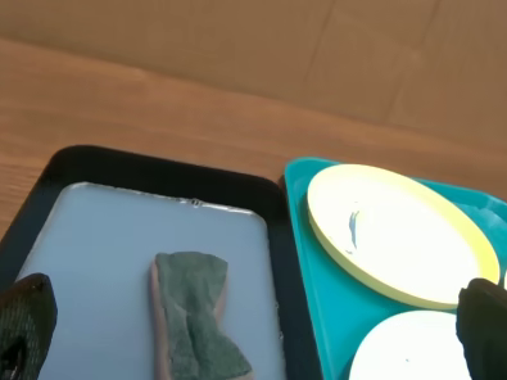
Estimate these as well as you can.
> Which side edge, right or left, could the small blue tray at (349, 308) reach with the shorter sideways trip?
Right
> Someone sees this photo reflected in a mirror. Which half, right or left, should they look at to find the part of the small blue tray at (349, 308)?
Left
